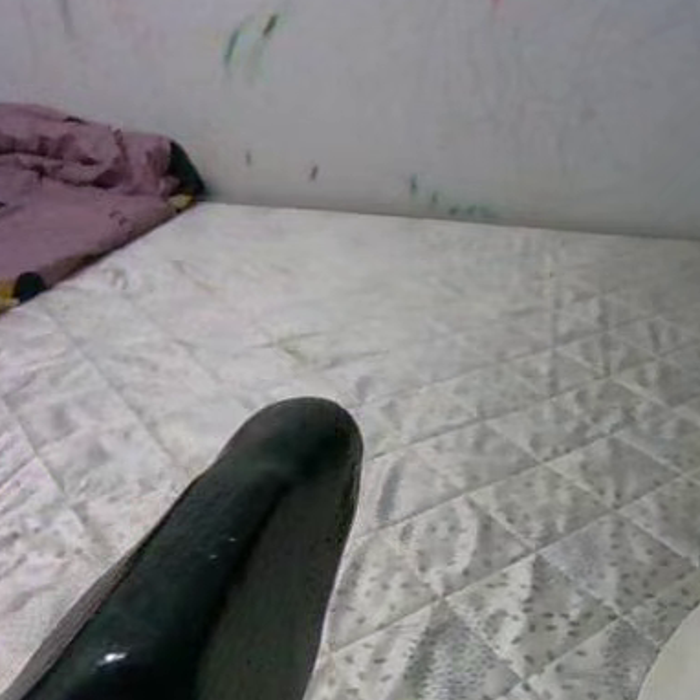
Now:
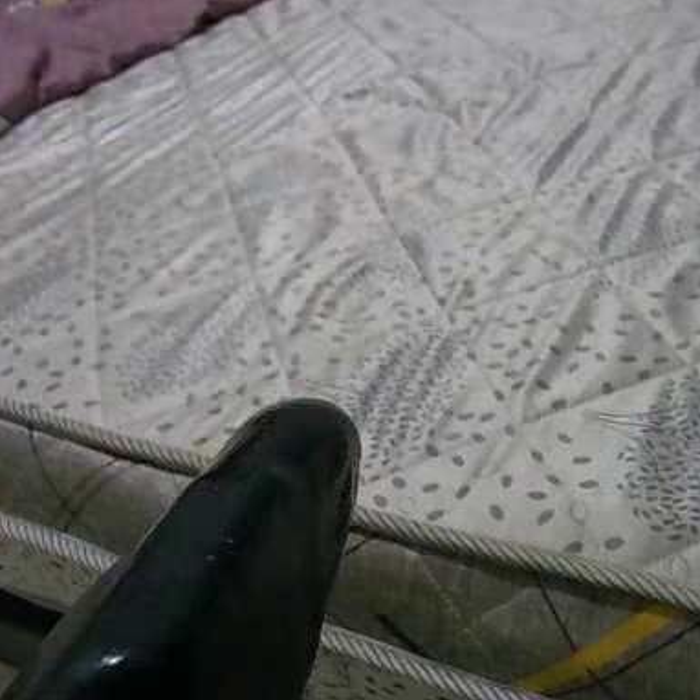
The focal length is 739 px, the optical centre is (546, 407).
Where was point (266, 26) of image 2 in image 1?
out of view
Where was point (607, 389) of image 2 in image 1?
out of view
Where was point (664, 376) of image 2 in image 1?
out of view
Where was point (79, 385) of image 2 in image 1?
out of view
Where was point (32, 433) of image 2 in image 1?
out of view
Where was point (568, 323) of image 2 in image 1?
out of view
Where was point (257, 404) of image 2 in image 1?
out of view
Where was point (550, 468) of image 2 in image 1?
out of view
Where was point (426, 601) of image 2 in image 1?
out of view
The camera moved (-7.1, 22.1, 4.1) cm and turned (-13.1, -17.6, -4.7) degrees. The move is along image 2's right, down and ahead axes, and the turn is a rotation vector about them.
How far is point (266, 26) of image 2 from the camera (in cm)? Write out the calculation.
Same point in image 1: out of view, so can't triangulate
Depth by eye ≈ 83.8 cm
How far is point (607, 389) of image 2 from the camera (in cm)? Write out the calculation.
Same point in image 1: out of view, so can't triangulate
Depth by eye ≈ 37.2 cm
